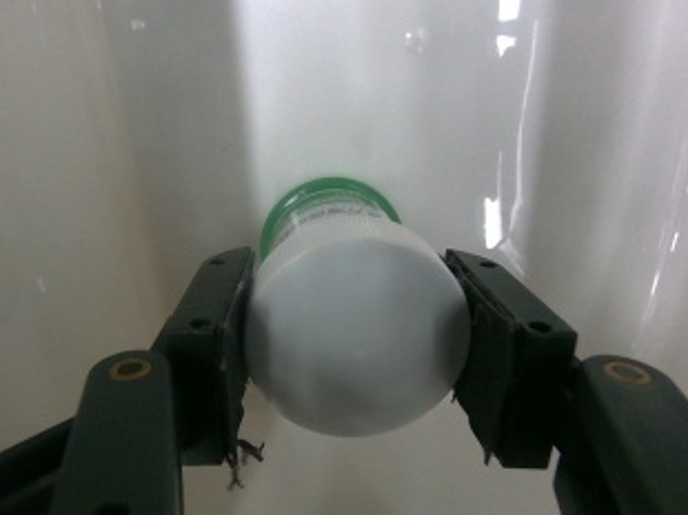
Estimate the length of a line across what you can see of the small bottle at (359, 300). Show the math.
Physical span ≈ 3.9 cm
Edge pixels: (263, 389), (423, 242)
Apparent span = √((423 - 263)² + (389 - 242)²) = 217 px
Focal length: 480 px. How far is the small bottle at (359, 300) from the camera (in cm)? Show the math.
Distance = focal length · physical span / apparent span = 480 · 3.9 / 217 = 8.6 cm
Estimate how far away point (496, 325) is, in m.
0.08
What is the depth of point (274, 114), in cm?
12.2
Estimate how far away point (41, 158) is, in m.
0.13
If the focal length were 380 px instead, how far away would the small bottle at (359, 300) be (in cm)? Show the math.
Distance = focal length · physical span / apparent span = 380 · 3.9 / 217 = 6.8 cm
